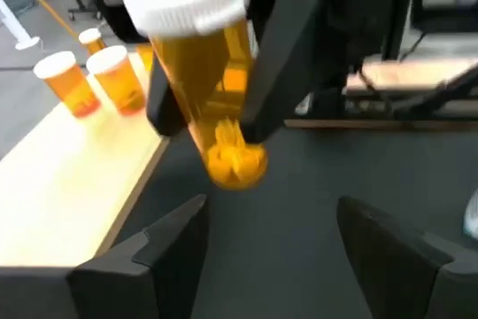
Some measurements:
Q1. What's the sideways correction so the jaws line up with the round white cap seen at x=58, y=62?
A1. 9 inches left, roughly.

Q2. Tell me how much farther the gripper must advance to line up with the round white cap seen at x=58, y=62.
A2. Estimated 10 inches.

